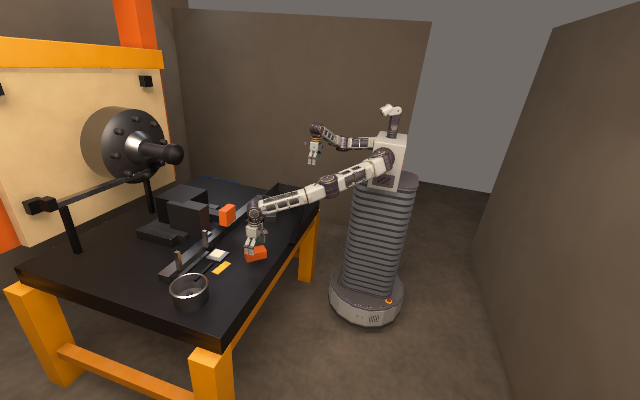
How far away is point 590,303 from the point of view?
1328 mm

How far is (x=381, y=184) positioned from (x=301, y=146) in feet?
5.674

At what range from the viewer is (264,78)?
310.3 cm

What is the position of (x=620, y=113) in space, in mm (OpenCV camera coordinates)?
(1453, -418, 1381)

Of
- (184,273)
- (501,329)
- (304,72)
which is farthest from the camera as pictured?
(304,72)

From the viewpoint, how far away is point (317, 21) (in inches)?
107.88

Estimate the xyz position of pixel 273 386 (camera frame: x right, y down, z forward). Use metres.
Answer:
(-0.283, 1.135, 1.739)

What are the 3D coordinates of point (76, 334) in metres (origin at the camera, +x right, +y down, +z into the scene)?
(-1.652, 0.913, 1.938)

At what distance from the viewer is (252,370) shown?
5.962 feet

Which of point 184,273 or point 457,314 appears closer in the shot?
point 184,273

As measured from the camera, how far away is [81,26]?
2311 mm

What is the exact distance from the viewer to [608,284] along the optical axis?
124.9 cm

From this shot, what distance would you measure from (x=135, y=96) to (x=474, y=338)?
117.70 inches

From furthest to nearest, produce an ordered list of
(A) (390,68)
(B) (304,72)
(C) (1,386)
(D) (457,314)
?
(B) (304,72) → (A) (390,68) → (D) (457,314) → (C) (1,386)

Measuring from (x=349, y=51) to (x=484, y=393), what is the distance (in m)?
2.927

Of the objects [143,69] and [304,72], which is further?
[304,72]

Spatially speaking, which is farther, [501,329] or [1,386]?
[501,329]

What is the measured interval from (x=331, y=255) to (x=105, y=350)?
6.321 ft

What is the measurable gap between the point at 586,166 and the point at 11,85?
287.6 cm

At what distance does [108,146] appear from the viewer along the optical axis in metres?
1.516

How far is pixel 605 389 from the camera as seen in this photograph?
3.806ft

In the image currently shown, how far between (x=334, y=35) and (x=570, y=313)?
2.758 meters

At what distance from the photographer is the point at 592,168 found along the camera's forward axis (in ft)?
4.913
